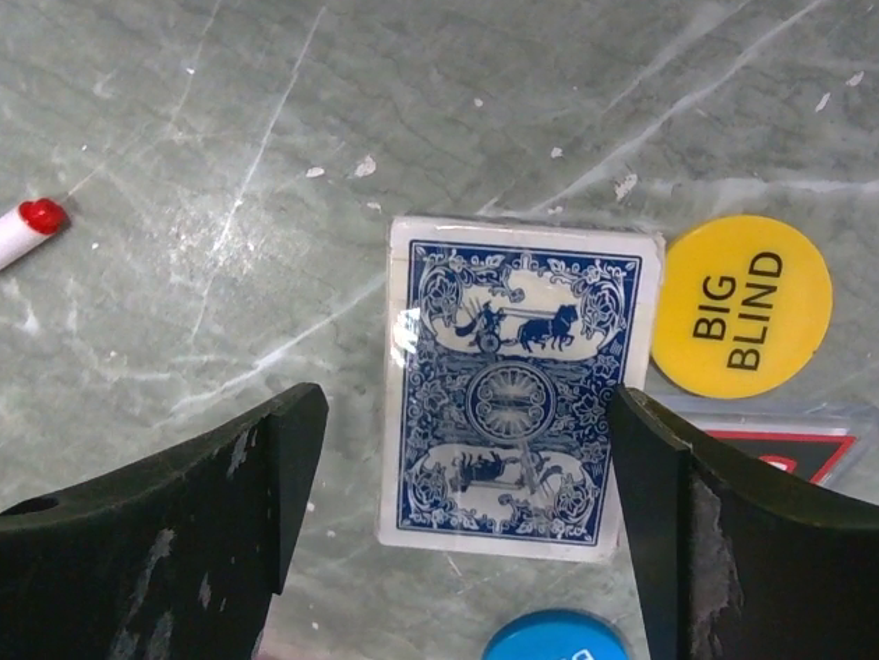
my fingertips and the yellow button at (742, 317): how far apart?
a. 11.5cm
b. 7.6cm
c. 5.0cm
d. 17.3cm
b.
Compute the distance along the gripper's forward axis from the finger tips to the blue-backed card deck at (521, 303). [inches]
0.6in
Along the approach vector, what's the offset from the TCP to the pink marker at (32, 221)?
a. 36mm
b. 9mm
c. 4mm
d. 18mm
a.
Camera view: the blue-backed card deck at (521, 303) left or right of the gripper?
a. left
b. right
b.
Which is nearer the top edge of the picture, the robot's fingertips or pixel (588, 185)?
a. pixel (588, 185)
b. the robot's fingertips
a.
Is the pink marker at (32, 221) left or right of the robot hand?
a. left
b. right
a.
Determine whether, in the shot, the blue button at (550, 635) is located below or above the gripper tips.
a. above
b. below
b.
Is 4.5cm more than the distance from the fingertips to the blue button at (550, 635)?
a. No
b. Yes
a.
